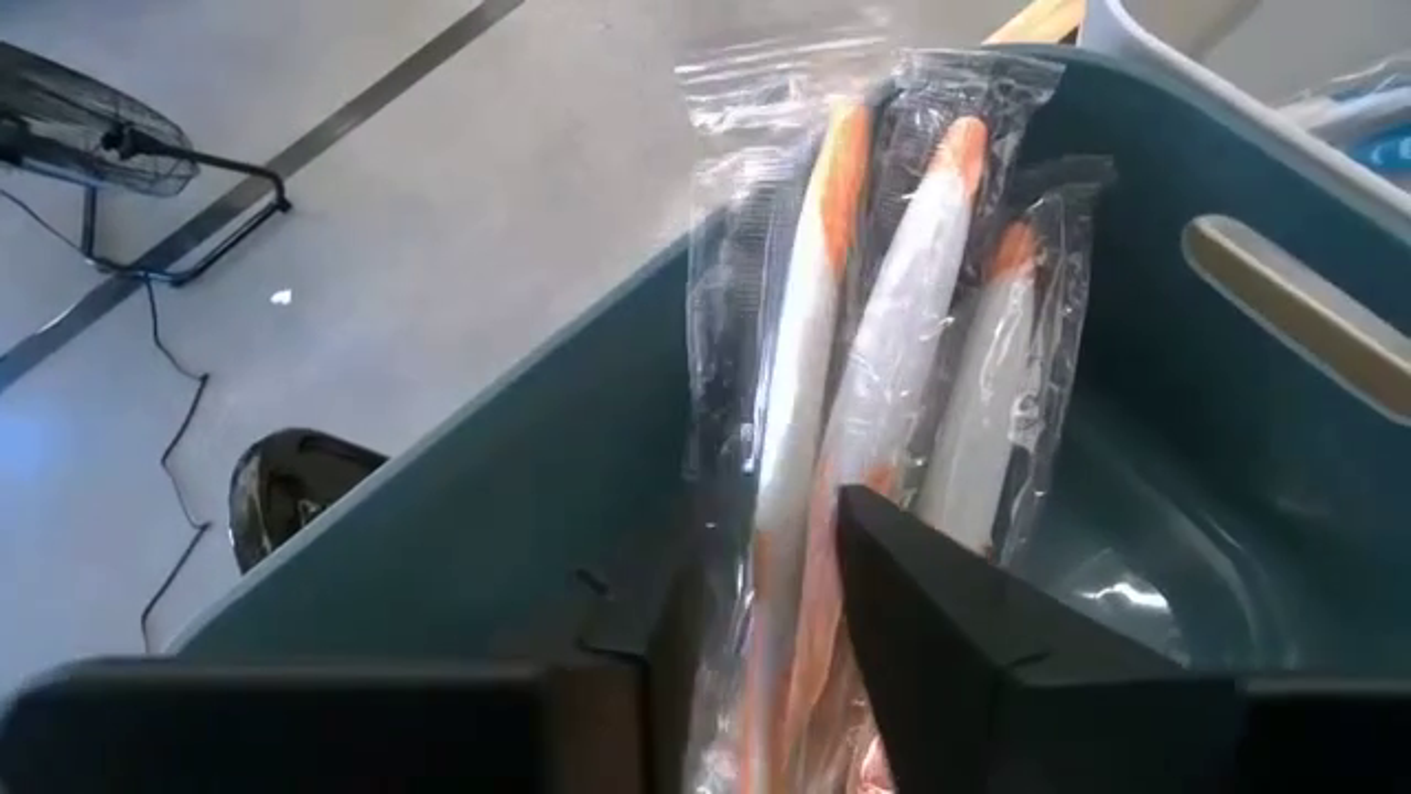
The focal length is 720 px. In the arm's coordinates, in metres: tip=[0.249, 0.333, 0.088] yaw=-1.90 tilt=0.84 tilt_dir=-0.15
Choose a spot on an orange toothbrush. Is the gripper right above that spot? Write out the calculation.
Orange toothbrush: at (770, 530)
Where the gripper would land: (782, 543)
Gap right in the picture ≈ -0.002 m
Gap up in the picture ≈ 0.003 m
Picture right, in the arm's axes = (cos(yaw), sin(yaw)) = (cos(-1.90), sin(-1.90)) = (-0.323, -0.946)
Picture up, in the arm's axes = (-sin(yaw), cos(yaw)) = (0.946, -0.323)
Move = gap right * picture right + gap up * picture up = -0.002 * (-0.323, -0.946) + 0.003 * (0.946, -0.323) = (0.003, 0.001) m
Goal = tip + move = (0.249, 0.333) + (0.003, 0.001) = (0.252, 0.334) m
Distance to move = sqrt(0.003^2 + 0.001^2) = 0.003 m
Lined up (within 0.02 m)? 0.003 < 0.02, so yes
